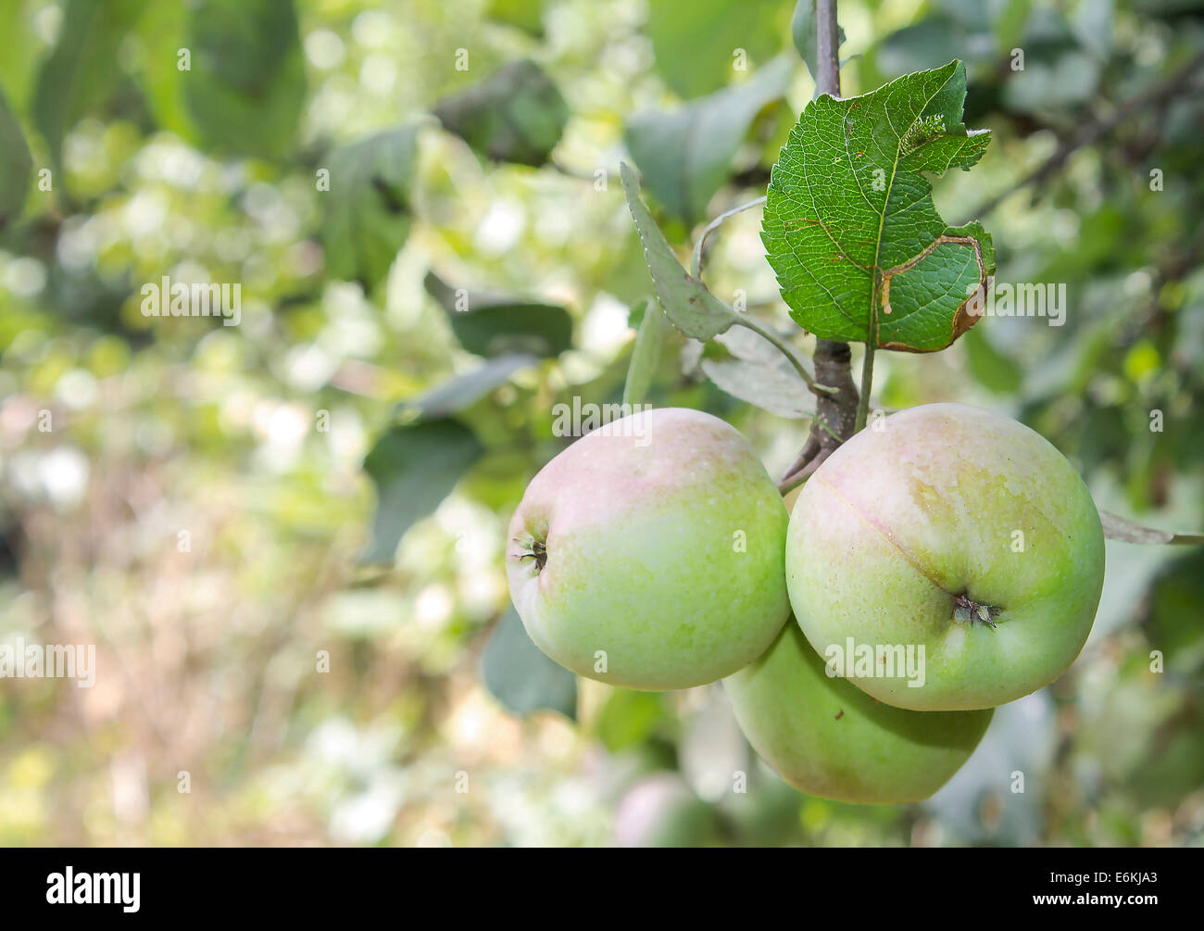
Query: In this photo, does the small leaf at (877, 216) lie less than 70 cm from the point the shot was taken from? Reply YES or NO.
Result: YES
Query: how far is the small leaf at (877, 216) from the green apple at (946, 558) in real life
Result: Estimated: 8.1 cm.
Query: How far does the spot at (818, 519) sit from the blurred green leaf at (674, 276)?
Result: roughly 6.4 cm
